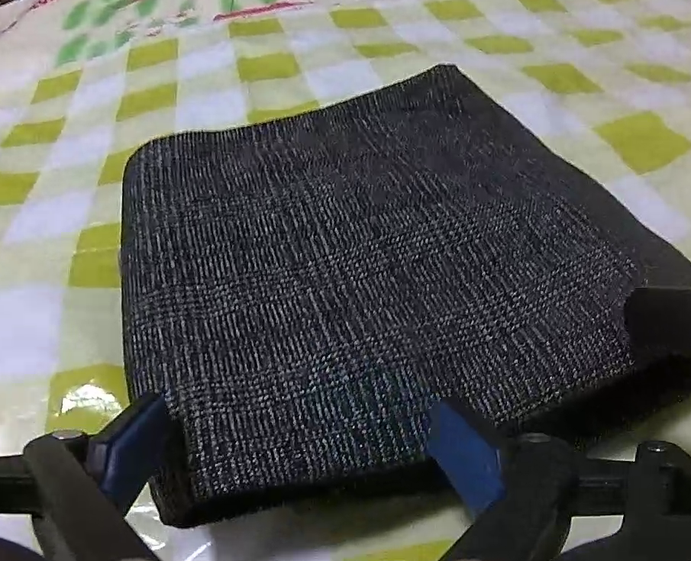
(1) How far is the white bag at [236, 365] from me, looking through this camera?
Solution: Not visible
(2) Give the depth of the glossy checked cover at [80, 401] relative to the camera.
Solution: Roughly 21.7 centimetres
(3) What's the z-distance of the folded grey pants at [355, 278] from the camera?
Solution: Roughly 19.9 centimetres
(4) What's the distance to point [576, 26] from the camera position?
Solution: Roughly 51.8 centimetres
